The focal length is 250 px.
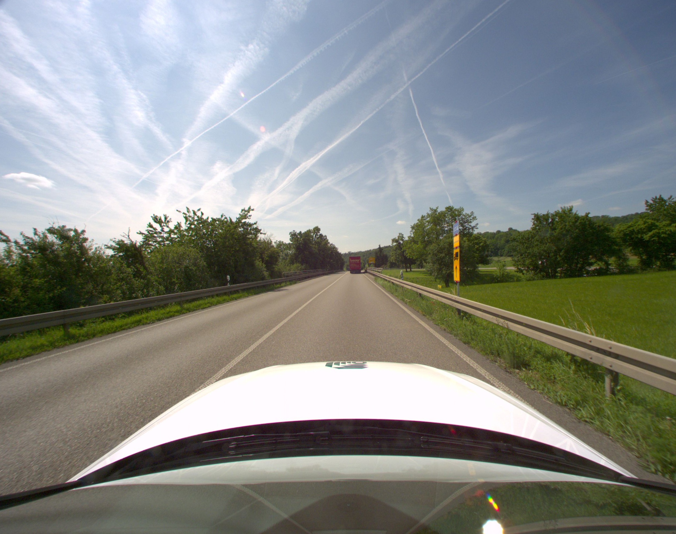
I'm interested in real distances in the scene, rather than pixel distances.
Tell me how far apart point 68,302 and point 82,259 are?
1859mm

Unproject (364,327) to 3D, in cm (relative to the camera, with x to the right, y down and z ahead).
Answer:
(54, 152, 626)

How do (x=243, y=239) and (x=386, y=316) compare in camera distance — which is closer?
(x=386, y=316)

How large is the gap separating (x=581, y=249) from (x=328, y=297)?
37.5 metres

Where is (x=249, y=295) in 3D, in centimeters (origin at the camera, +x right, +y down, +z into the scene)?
(-574, 183, 1561)

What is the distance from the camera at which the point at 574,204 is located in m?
34.1

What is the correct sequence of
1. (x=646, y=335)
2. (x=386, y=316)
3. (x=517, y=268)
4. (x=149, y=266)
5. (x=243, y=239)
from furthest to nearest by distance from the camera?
(x=517, y=268) → (x=243, y=239) → (x=149, y=266) → (x=646, y=335) → (x=386, y=316)

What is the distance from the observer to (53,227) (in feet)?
31.8

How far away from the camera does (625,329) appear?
9.53 m

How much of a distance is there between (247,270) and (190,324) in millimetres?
14480

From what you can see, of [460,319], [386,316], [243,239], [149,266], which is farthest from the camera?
[243,239]

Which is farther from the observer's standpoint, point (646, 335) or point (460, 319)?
point (646, 335)

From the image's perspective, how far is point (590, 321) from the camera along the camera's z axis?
11.0 meters

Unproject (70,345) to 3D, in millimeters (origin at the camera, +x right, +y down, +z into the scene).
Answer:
(-5979, 1728, 5559)

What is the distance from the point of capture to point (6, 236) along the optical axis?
7.96m

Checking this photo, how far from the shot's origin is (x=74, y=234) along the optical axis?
385 inches

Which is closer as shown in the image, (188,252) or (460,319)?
(460,319)

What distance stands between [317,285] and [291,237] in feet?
131

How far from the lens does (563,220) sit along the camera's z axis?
112 ft

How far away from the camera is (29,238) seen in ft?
26.0

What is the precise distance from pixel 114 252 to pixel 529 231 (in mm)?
45516

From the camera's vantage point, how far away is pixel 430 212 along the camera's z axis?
62283 mm

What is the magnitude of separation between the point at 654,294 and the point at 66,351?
2842 centimetres
